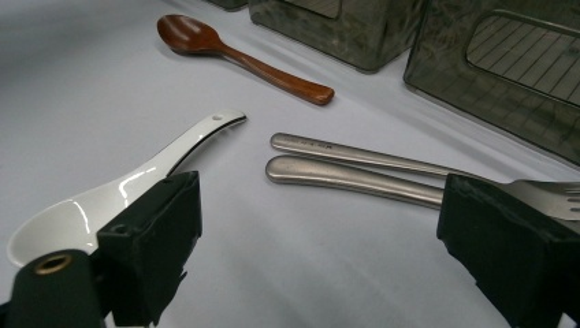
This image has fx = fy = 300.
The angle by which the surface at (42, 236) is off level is 39°.
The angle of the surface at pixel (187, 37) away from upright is 71°.
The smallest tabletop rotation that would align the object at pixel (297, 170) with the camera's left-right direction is 13°.
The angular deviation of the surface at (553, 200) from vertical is 85°.
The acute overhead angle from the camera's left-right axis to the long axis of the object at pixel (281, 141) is 18°.
